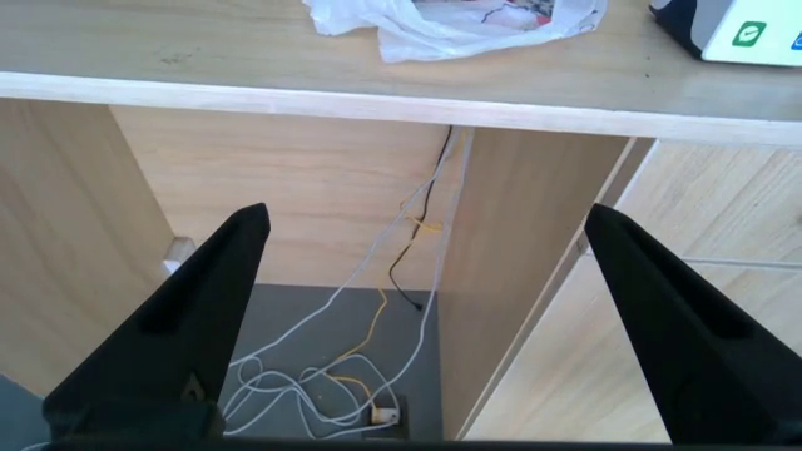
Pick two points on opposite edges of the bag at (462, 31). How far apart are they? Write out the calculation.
Real span: about 24.3 cm
Opposite edges: (317, 31), (592, 31)
Apparent span = 592 - 317 = 275 px
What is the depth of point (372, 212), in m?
1.120
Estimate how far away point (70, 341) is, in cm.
84.7
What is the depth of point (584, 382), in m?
0.662
